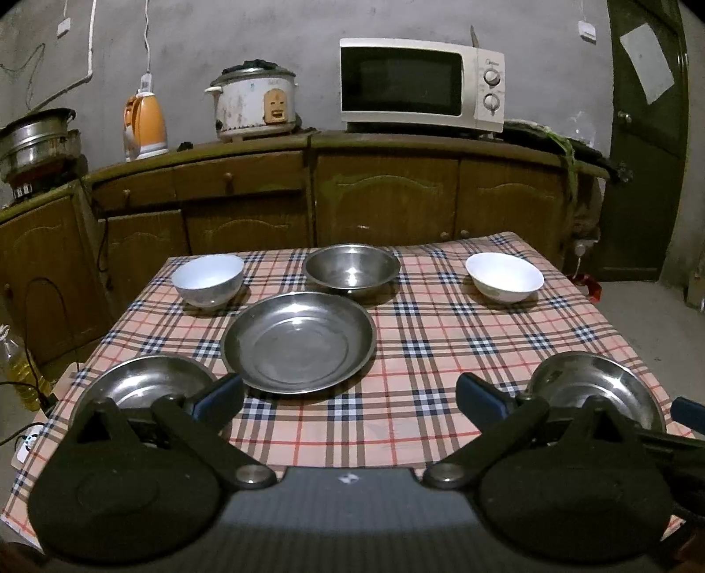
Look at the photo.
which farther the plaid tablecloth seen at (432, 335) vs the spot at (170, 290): spot at (170, 290)
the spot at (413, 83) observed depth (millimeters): 721
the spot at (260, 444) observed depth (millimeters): 318
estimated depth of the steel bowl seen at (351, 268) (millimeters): 614
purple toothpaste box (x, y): purple toothpaste box not visible
